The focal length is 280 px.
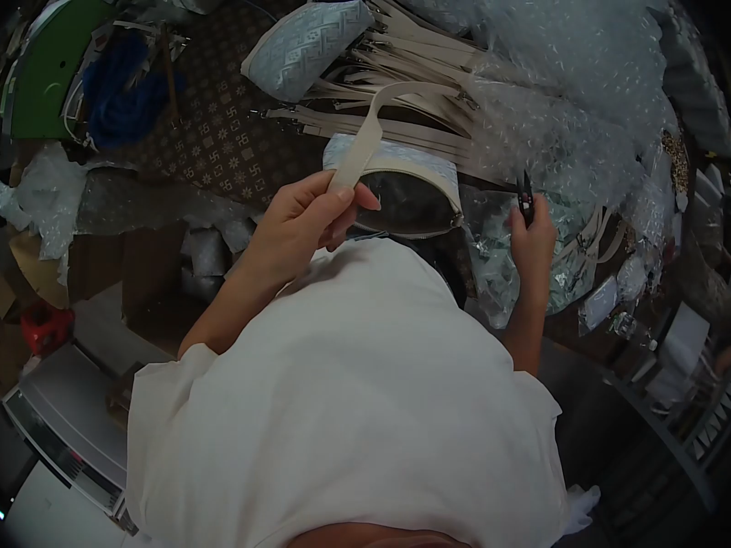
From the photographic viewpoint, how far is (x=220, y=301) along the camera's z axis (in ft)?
0.799

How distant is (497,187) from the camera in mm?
479

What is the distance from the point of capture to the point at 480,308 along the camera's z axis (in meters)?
0.534

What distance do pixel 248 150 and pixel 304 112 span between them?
125 mm

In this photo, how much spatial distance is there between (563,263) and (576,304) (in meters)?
0.202

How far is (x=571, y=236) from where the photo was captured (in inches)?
17.67

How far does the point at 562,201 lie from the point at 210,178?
0.672m

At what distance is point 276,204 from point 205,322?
16.4cm

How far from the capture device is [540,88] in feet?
1.139

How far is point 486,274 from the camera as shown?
1.706ft

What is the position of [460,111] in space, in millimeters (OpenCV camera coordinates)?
(173, -290, 422)

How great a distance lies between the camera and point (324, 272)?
272mm

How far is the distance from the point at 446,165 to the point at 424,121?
106mm

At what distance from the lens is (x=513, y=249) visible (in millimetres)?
321

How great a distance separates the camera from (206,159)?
0.448m

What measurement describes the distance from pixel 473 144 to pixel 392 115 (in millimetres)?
153

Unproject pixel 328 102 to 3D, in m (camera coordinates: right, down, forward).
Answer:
(-0.062, -0.304, 0.426)

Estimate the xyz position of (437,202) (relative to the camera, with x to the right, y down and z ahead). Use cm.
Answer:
(10.3, -10.2, 38.0)
